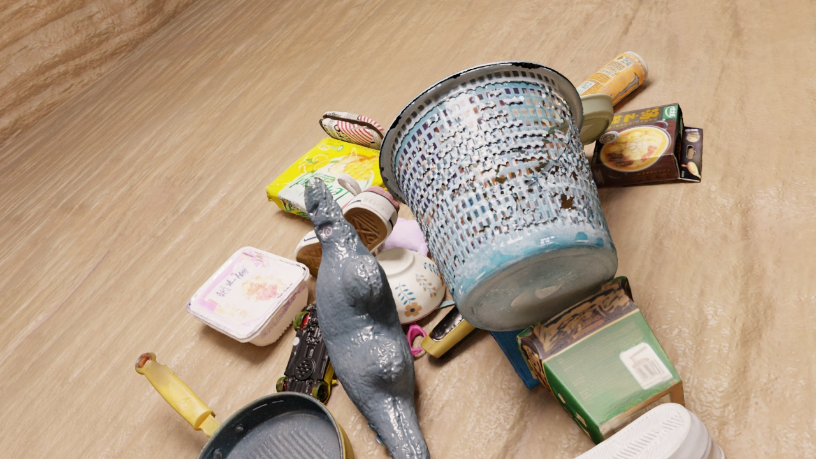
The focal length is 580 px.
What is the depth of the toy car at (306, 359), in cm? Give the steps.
Edges: (314, 303), (289, 391)
Physical span parallel to the image plane: about 11.3 cm
Span in pixels = sqrt((314 - 289)^2 + (391 - 303)^2) = 91 px
Depth = focal length * physical span / span in pixels = 580 * 11.3 / 91 = 72.0 cm
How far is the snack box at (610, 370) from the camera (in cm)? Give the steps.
Edges: (569, 308), (630, 422)
Physical span parallel to the image plane: about 11.7 cm
Span in pixels = sqrt((630 - 569)^2 + (422 - 308)^2) = 129 px
Depth = focal length * physical span / span in pixels = 580 * 11.7 / 129 = 52.6 cm
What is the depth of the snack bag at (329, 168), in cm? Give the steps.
Edges: (277, 205), (378, 151)
Physical span parallel to the image plane: about 19.2 cm
Span in pixels = sqrt((378 - 277)^2 + (205 - 151)^2) = 115 px
Depth = focal length * physical span / span in pixels = 580 * 19.2 / 115 = 96.8 cm
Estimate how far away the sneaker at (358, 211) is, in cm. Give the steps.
Edges: (370, 187), (316, 275)
Physical span parallel to the image plane: about 14.1 cm
Span in pixels = sqrt((370 - 316)^2 + (275 - 187)^2) = 103 px
Depth = focal length * physical span / span in pixels = 580 * 14.1 / 103 = 79.4 cm
